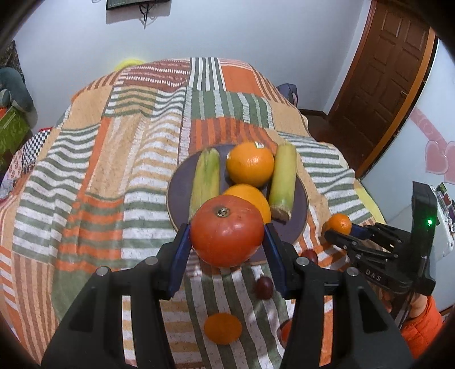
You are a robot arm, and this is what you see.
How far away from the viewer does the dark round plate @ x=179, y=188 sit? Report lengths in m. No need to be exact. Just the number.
0.23
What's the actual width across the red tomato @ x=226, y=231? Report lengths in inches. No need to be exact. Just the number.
2
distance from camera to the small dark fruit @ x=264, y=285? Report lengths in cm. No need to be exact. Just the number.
16
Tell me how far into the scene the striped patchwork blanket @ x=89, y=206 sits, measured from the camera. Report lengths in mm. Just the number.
185
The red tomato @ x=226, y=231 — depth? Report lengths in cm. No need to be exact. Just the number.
10
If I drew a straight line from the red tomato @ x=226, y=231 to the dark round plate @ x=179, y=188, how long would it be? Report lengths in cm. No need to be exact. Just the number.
15
